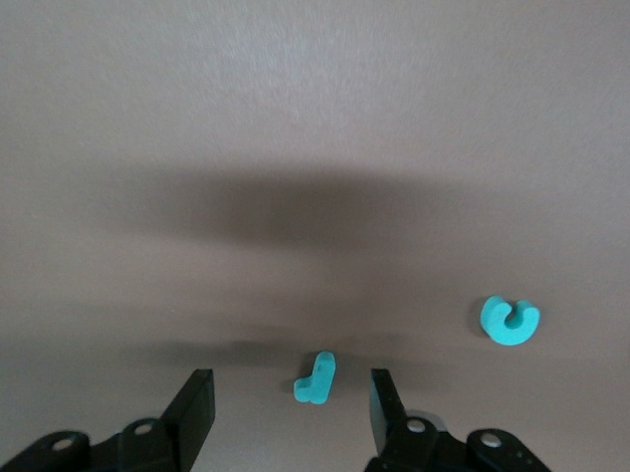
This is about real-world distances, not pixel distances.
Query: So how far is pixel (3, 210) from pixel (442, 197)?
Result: Around 18.9 cm.
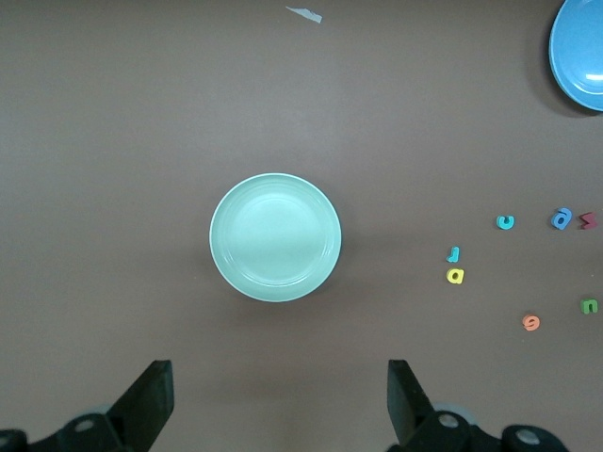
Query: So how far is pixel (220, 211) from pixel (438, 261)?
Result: Around 35.4 cm.
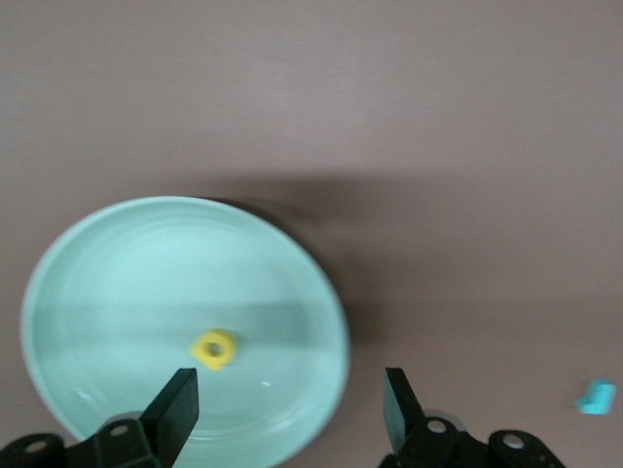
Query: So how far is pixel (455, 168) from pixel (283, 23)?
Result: Around 13.1 cm.
